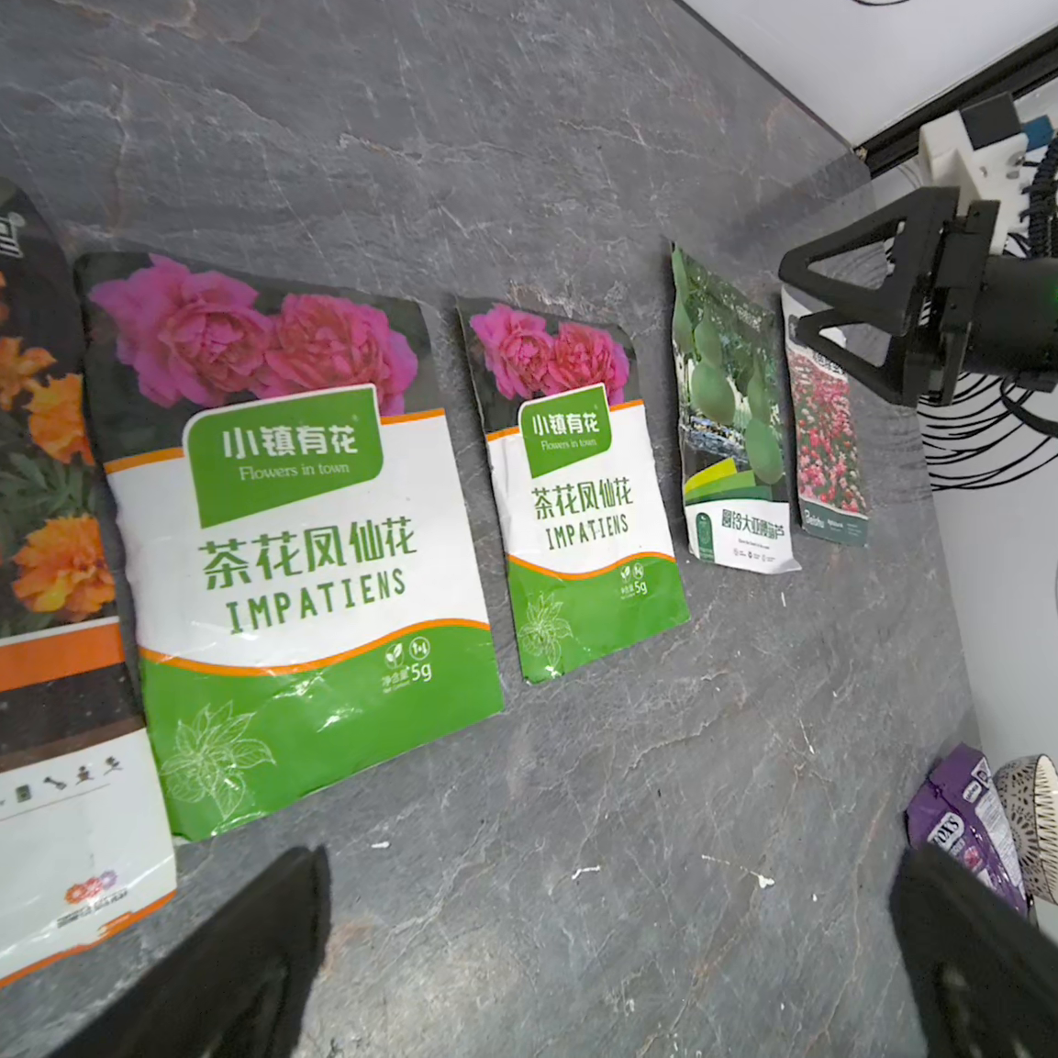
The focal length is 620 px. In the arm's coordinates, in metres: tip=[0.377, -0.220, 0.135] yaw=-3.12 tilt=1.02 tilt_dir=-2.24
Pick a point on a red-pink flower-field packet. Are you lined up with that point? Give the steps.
Red-pink flower-field packet: pixel (275, 451)
Where the gripper would land if it went straight down: (301, 778)
Offset right in the image ≈ -0.019 m
Offset up in the image ≈ 0.088 m
Image right, in the arm's axes = (cos(yaw), sin(yaw)) = (cos(-3.12), sin(-3.12)) = (-1.000, -0.022)
Image up, in the arm's axes = (-sin(yaw), cos(yaw)) = (0.022, -1.000)
Move = offset right × image right + offset up × image up = -0.019 × (-1.000, -0.022) + 0.088 × (0.022, -1.000) = (0.021, -0.088) m
New position = tip + move = (0.377, -0.220) + (0.021, -0.088) = (0.398, -0.308) m
Distance to move = √(0.021² + (-0.088)²) = 0.090 m
Lined up (within 0.02 m)? 0.090 ≥ 0.02, so no
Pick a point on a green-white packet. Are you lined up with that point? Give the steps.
Green-white packet: pixel (593, 573)
Where the gripper would land if it went straight down: (301, 778)
Offset right in the image ≈ 0.114 m
Offset up in the image ≈ 0.068 m
Image right, in the arm's axes = (cos(yaw), sin(yaw)) = (cos(-3.12), sin(-3.12)) = (-1.000, -0.022)
Image up, in the arm's axes = (-sin(yaw), cos(yaw)) = (0.022, -1.000)
Move = offset right × image right + offset up × image up = 0.114 × (-1.000, -0.022) + 0.068 × (0.022, -1.000) = (-0.113, -0.071) m
New position = tip + move = (0.377, -0.220) + (-0.113, -0.071) = (0.264, -0.291) m
Distance to move = √((-0.113)² + (-0.071)²) = 0.133 m
Lined up (within 0.02 m)? 0.133 ≥ 0.02, so no
